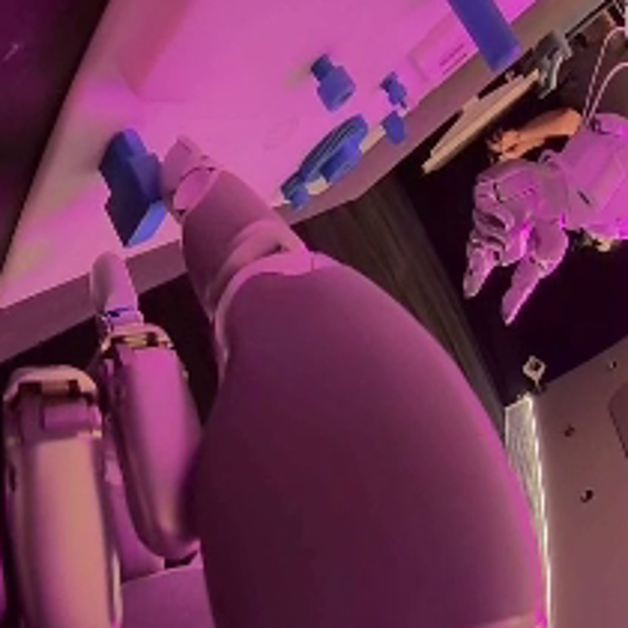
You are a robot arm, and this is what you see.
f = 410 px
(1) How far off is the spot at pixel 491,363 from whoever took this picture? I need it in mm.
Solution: Approx. 3171 mm
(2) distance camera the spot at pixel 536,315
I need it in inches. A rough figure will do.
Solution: Approx. 120 in
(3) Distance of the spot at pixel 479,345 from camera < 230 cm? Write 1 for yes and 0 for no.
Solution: 0
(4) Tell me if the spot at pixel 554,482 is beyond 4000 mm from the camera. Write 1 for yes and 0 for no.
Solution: 0
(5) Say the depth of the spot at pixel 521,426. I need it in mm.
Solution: Approx. 2911 mm
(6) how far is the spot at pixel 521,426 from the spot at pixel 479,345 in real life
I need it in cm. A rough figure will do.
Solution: Approx. 60 cm
